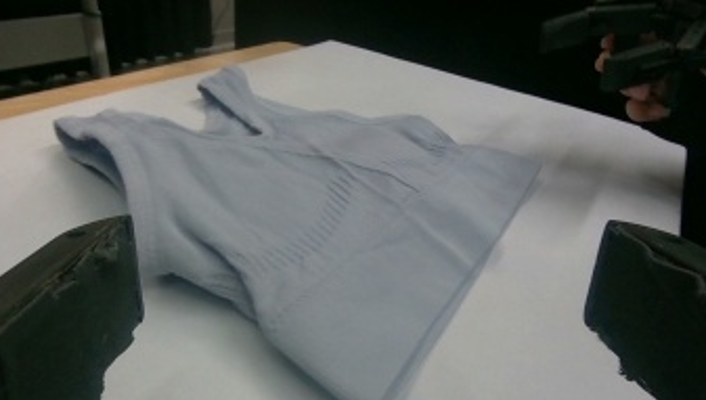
Operator: how far apart the spot at pixel [225, 162] and the spot at pixel [524, 153]
Answer in cm. Leave out the unit.
Robot: 30.1
Operator: Between the spot at pixel [114, 279] and the spot at pixel [325, 269], how far is it, in cm? Leave out the unit.
Robot: 16.8
Operator: Depth of the spot at pixel [15, 61] from the viewer, in cm? Leave out the unit.
Robot: 157.1
Operator: Which object, the spot at pixel [225, 162] or the spot at pixel [114, 279], has more distance to the camera?
Robot: spot at pixel [225, 162]
Operator: What is the depth value of the spot at pixel [325, 269], in cm? Leave out the unit.
Robot: 23.9
Operator: Distance between the spot at pixel [15, 61] and the spot at pixel [438, 287] please
Answer in cm. Leave out the unit.
Robot: 190.3
Operator: Work out how far the spot at pixel [438, 287] is from the camera's viewpoint. Answer in cm. Leave out the unit.
Robot: 26.6
Operator: Which of the spot at pixel [36, 143] and the spot at pixel [524, 153] is the camera farther from?
Robot: spot at pixel [524, 153]
